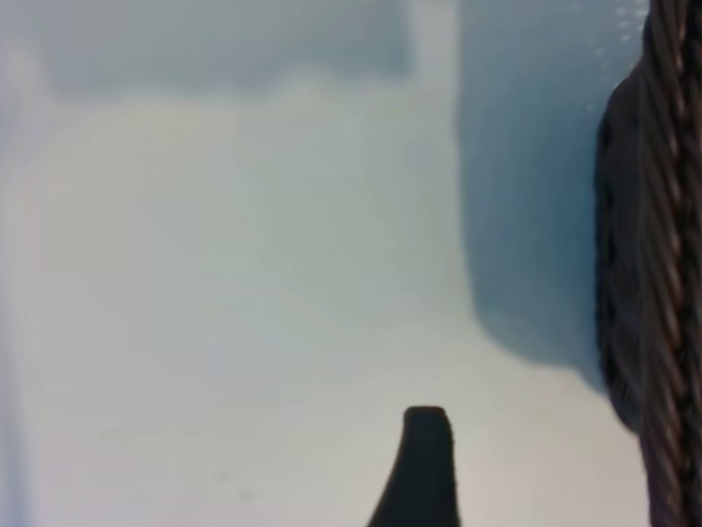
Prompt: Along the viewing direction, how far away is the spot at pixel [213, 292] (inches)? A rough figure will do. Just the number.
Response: 10

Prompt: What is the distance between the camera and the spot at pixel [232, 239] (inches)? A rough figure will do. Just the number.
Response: 10

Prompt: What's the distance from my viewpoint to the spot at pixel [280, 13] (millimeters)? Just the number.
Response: 246

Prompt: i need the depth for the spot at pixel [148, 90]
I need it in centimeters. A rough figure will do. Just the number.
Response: 25

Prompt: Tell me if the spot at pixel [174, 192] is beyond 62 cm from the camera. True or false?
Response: False.

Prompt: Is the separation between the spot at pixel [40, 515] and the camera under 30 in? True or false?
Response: True.

